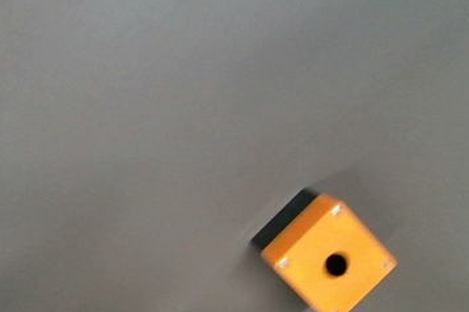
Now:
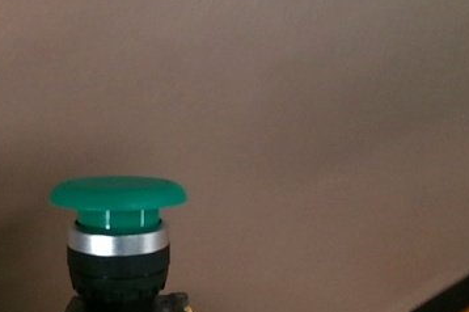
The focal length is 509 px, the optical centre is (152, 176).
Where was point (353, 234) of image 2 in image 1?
[185, 180]
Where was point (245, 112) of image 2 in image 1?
[65, 96]
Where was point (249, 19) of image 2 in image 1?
[48, 18]
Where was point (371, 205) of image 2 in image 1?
[194, 153]
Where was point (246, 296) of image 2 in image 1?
[107, 251]
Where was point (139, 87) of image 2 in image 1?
out of view
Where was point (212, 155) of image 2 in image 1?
[46, 137]
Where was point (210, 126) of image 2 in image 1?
[38, 113]
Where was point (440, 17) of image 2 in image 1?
out of view
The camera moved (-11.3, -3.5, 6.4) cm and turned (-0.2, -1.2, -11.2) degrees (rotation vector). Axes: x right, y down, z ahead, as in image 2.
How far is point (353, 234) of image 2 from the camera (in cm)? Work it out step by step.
In image 1: (185, 180)
Lens distortion: small
With the camera's turn undone = (185, 180) rotated by (0.2, 1.2, 11.2) degrees = (194, 186)
Parallax in x = 194 - 353 = -159 px
Pixels from centre = 194 - 152 = 42 px
Depth = (focal length · move right - pixels from centre · move ahead) / parallax = (509 · (-11.3) - 42 · 6.4) / (-159) = (-5751.7 - 268.8) / (-159) = -6020.5 / (-159) = 37.9 cm
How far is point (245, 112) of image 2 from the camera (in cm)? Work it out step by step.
In image 1: (65, 96)
Lens distortion: small
With the camera's turn undone = (65, 96) rotated by (0.2, 1.2, 11.2) degrees = (93, 80)
Parallax in x = 93 - 245 = -152 px
Pixels from centre = 93 - 152 = -59 px
Depth = (focal length · move right - pixels from centre · move ahead) / parallax = (509 · (-11.3) - (-59) · 6.4) / (-152) = (-5751.7 - (-377.6)) / (-152) = -5374.1 / (-152) = 35.4 cm
